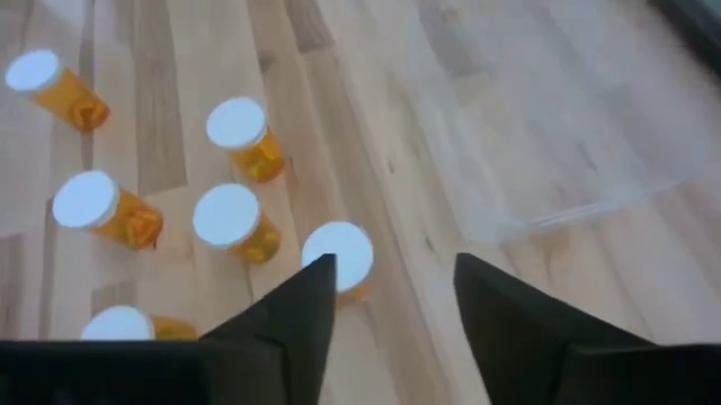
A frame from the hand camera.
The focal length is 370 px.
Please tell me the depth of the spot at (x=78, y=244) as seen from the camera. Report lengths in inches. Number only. 12.6
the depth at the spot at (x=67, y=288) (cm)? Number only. 30.4
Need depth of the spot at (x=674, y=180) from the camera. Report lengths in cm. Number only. 29.7
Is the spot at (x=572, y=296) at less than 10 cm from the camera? No.
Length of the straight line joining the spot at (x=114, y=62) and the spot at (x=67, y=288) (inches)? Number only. 9.7
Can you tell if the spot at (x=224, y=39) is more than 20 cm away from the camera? Yes.
